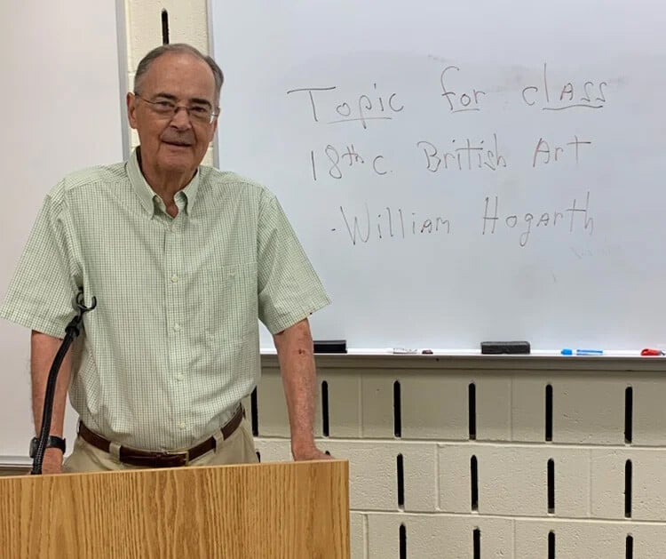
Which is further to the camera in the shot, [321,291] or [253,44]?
[253,44]

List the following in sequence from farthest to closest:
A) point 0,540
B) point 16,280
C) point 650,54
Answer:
point 650,54, point 16,280, point 0,540

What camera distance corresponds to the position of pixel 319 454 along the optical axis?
117cm

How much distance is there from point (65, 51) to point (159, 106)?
0.70m

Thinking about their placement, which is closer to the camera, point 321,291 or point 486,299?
point 321,291

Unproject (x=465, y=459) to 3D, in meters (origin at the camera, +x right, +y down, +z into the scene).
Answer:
(0.36, 0.49, 1.74)

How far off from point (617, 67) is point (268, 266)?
1.01m

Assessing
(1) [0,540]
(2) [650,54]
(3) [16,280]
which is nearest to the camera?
(1) [0,540]

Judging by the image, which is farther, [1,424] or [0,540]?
[1,424]

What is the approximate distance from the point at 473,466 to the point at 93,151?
136cm

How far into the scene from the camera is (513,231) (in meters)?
1.67

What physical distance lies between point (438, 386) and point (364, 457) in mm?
288

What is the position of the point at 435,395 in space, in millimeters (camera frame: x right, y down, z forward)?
(277, 314, 1729)

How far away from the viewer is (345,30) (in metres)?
1.68

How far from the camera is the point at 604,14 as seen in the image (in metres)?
1.59

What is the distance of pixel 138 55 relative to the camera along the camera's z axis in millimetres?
1774

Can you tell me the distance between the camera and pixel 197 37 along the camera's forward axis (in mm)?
1755

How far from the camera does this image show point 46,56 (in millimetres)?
1768

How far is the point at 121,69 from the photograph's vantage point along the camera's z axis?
1747 millimetres

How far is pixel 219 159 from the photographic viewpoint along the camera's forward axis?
1779 millimetres

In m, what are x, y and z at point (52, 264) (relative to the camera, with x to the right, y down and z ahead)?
(-0.56, -0.03, 1.27)

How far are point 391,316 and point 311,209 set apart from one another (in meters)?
0.36

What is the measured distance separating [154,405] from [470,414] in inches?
33.9
